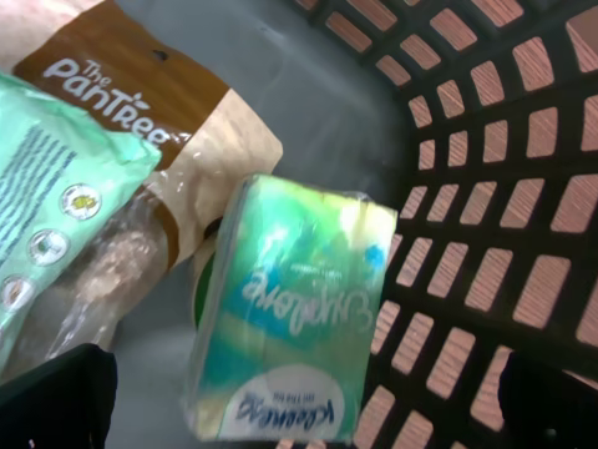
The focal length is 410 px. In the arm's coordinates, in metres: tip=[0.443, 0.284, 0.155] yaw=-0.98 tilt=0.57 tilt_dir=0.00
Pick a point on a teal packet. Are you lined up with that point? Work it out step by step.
Teal packet: at (304, 241)
Where the gripper would land: (279, 348)
Error right in the picture: about 0.006 m
Error up in the picture: about 0.029 m
Picture right, in the arm's axes = (cos(yaw), sin(yaw)) = (cos(-0.98), sin(-0.98)) = (0.557, -0.830)
Picture up, in the arm's axes = (-sin(yaw), cos(yaw)) = (0.830, 0.557)
Move = error right * picture right + error up * picture up = 0.006 * (0.557, -0.830) + 0.029 * (0.830, 0.557) = (0.027, 0.011) m
Goal = tip + move = (0.443, 0.284) + (0.027, 0.011) = (0.470, 0.295) m
Length of the move = sqrt(0.027^2 + 0.011^2) = 0.029 m
Lined up (within 0.02 m)? 0.029 >= 0.02, so no
